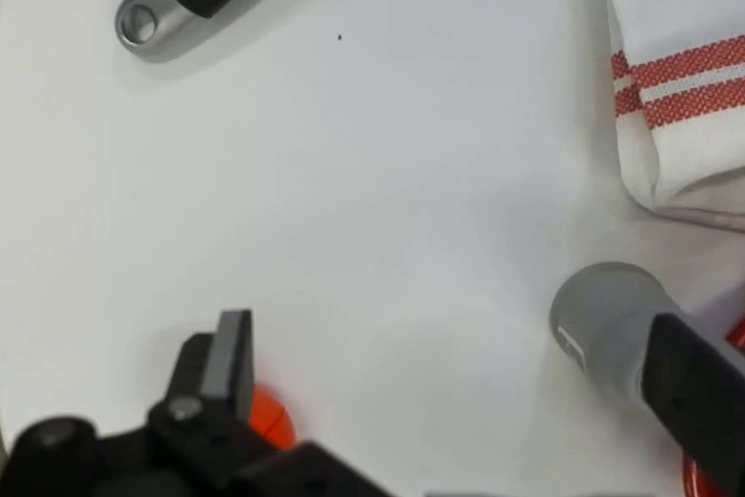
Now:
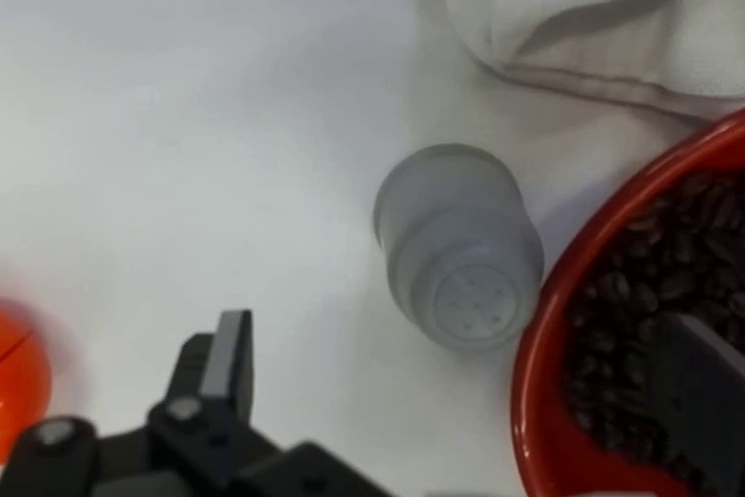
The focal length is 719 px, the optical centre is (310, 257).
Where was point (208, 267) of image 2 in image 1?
[418, 355]
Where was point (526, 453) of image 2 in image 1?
[697, 496]
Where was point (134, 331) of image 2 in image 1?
[355, 406]
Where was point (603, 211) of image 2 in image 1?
out of view
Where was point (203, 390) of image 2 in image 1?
on the gripper
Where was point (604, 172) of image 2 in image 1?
[732, 282]
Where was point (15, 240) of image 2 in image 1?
[269, 335]
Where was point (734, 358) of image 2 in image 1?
on the gripper
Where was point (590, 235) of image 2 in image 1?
[743, 332]
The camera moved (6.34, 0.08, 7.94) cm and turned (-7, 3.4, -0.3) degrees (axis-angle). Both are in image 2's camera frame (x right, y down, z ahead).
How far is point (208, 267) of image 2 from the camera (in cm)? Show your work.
Match in image 1: (418, 355)
Lens distortion: small
With the camera's turn undone = (418, 355) rotated by (7, -3.4, 0.3) degrees = (374, 267)
Shift in x = 374 - 208 = 166 px
Pixels from centre = 374 - 310 = 64 px
Depth = (focal length × move right - pixels from centre × move ahead) / shift = (719 × 6.34 - 64 × 7.94) / 166 = (4558.46 - 508.16) / 166 = 4050.3 / 166 = 24.4 cm
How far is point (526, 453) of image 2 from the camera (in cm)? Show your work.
Match in image 1: (697, 496)
Lens distortion: small
With the camera's turn undone = (697, 496) rotated by (7, -3.4, 0.3) degrees = (632, 398)
Shift in x = 632 - 526 = 106 px
Pixels from centre = 632 - 310 = 322 px
Depth = (focal length × move right - pixels from centre × move ahead) / shift = (719 × 6.34 - 322 × 7.94) / 106 = (4558.46 - 2556.68) / 106 = 2001.78 / 106 = 18.9 cm
